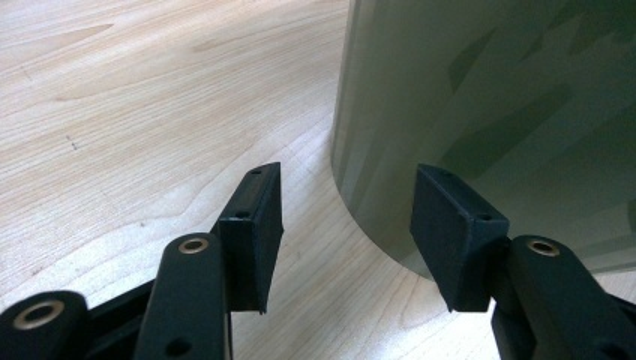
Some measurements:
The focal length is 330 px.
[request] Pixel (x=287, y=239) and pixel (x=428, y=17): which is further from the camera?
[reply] pixel (x=287, y=239)
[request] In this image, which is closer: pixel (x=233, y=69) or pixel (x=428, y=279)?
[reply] pixel (x=428, y=279)
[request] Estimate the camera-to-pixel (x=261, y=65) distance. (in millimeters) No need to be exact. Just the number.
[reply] 237
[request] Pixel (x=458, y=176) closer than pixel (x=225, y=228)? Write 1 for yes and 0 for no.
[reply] 0
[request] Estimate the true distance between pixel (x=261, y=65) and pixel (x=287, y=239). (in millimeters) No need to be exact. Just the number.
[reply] 133
